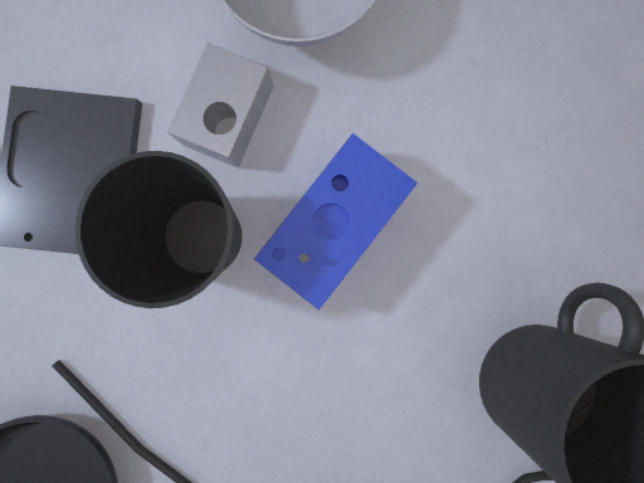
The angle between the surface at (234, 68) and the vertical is 90°.
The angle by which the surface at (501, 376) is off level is 90°.
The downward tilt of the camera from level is 88°.
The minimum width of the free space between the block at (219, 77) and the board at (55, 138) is 36 millimetres.
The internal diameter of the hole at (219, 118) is 24 millimetres.
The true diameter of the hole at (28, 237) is 7 millimetres.
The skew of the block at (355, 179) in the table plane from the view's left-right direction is 52°.
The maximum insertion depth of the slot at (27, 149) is 3 millimetres.
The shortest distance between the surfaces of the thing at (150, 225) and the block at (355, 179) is 13 millimetres.
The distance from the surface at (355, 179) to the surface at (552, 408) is 174 millimetres.
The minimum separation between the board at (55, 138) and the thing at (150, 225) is 27 millimetres.
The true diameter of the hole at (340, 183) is 12 millimetres.
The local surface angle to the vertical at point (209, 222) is 90°.
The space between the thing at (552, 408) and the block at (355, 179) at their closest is 125 millimetres.
